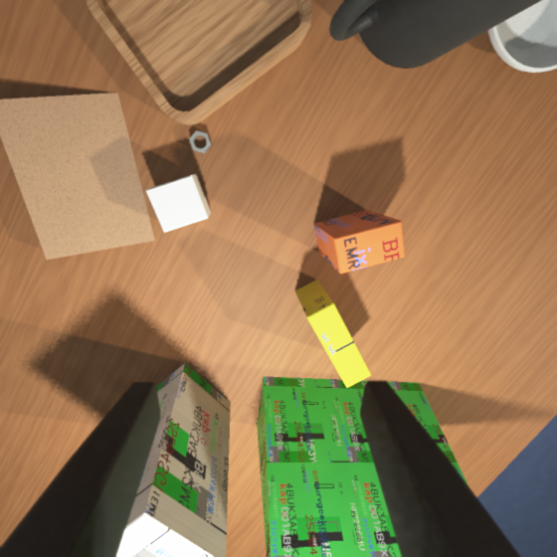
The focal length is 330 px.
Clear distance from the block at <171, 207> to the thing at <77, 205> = 1 cm
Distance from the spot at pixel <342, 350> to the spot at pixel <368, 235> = 9 cm
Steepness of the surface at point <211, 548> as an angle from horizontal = 89°
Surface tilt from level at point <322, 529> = 72°
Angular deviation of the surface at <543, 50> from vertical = 60°
